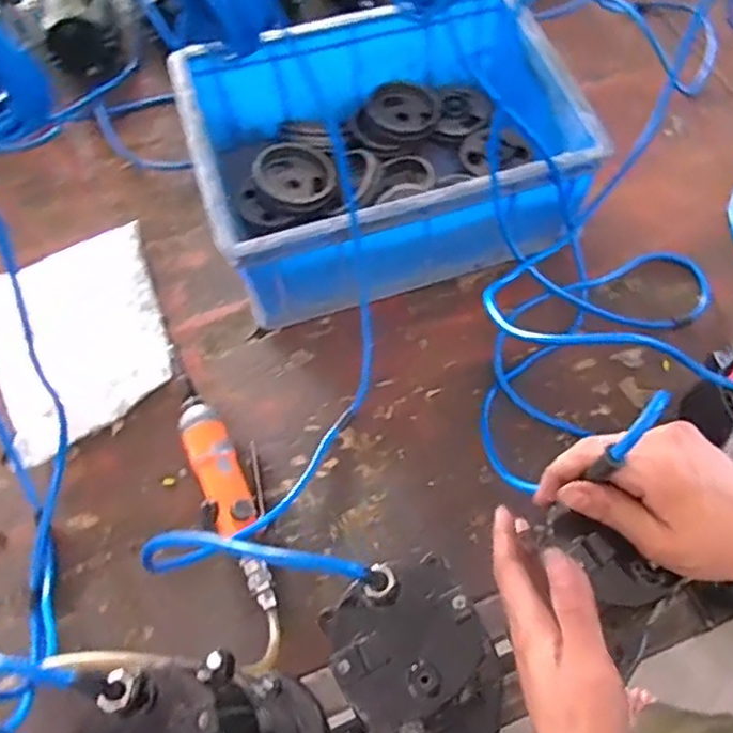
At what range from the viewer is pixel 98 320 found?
0.780m

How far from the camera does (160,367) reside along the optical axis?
746 millimetres

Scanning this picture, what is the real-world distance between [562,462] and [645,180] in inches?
22.77

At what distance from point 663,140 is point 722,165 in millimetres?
83

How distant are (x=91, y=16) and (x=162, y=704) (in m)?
0.887

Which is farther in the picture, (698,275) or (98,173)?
(98,173)

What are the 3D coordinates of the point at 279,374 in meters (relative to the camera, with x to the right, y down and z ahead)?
(-0.091, 0.008, 0.748)

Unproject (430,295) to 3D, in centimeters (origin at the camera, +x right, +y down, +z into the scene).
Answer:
(7.4, -8.2, 78.2)

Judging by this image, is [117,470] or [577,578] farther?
[117,470]

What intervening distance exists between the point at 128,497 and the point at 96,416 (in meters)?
0.093

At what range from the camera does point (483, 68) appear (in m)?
0.865

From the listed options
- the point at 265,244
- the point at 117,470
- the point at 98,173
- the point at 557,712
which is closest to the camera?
the point at 557,712

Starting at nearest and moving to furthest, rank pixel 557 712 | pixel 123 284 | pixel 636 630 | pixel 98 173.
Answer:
pixel 557 712, pixel 636 630, pixel 123 284, pixel 98 173

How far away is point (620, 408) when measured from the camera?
0.691m

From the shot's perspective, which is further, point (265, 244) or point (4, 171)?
point (4, 171)

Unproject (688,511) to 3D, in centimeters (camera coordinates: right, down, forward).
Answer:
(17.4, 7.8, 35.4)

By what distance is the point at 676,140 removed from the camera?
0.857 m

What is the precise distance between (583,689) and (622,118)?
32.47 inches

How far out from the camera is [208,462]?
676mm

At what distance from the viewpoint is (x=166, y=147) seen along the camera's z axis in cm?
91.1

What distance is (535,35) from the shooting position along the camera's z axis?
752 millimetres

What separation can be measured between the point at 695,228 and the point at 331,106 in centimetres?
49.0

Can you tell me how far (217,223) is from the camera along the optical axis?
662 millimetres
